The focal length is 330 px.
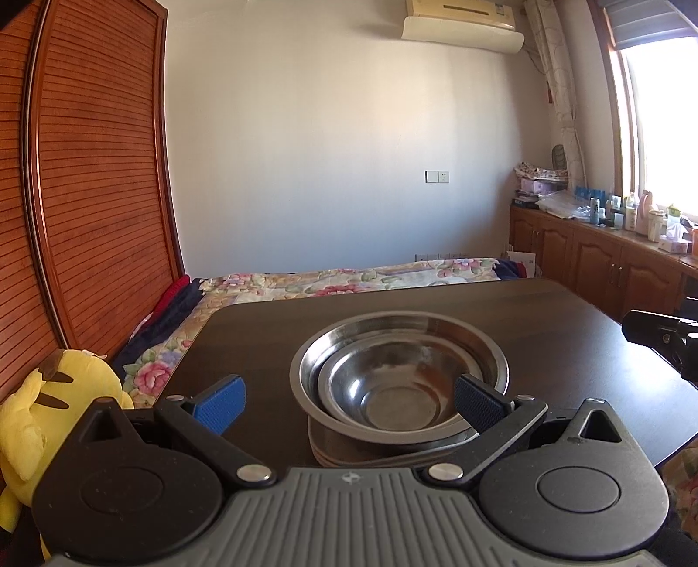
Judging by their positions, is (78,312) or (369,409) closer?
(369,409)

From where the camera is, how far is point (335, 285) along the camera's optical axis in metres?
1.365

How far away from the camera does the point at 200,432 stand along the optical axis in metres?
0.075

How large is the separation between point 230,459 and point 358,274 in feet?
4.627

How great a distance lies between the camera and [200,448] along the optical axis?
6.7cm

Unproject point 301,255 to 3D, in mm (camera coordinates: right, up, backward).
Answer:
(-352, 336, -2197)

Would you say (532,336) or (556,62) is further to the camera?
(556,62)

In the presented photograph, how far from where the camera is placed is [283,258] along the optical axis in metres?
2.198

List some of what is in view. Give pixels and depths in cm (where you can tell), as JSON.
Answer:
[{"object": "wardrobe", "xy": [87, 174], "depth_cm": 63.6}, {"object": "dark wooden table", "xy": [545, 314], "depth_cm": 45.4}, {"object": "small steel bowl", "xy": [392, 392], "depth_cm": 27.4}, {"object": "larger steel bowl", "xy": [480, 344], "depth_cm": 27.0}, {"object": "floral cover", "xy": [327, 279], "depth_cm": 144.5}, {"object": "yellow plush toy", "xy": [56, 392]}]

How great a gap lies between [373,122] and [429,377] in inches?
80.27

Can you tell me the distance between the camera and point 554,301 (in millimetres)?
495

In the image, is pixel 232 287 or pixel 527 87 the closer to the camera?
pixel 232 287

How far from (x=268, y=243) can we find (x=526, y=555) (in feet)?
7.374

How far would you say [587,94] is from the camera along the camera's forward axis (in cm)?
133.1

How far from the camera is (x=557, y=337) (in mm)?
388

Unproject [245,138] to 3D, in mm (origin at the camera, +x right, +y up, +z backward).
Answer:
(-711, 1097, -1876)

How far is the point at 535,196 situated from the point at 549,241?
13.89 inches

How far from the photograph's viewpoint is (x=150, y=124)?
0.940m
